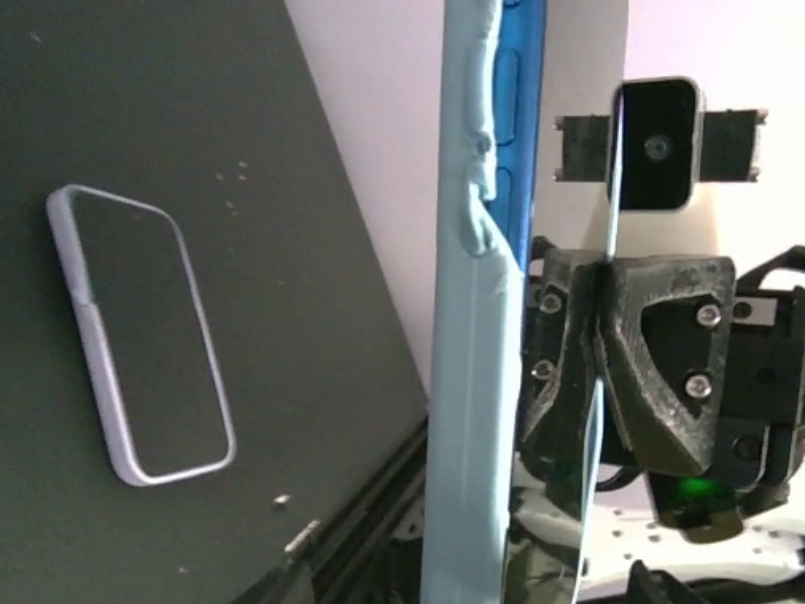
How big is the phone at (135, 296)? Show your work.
Physical size: about 15.2 cm
Edge pixels: (109, 192), (181, 479)
Size in pixels = sqrt((181 - 109)^2 + (479 - 192)^2) = 296 px
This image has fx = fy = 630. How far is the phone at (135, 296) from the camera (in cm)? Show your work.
Depth = focal length * physical size / size in pixels = 630 * 15.2 / 296 = 32.4 cm
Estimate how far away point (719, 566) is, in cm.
47.3
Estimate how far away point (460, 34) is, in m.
0.074
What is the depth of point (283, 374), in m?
0.449
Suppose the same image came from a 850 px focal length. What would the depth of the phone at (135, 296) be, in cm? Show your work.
Depth = focal length * physical size / size in pixels = 850 * 15.2 / 296 = 43.6 cm
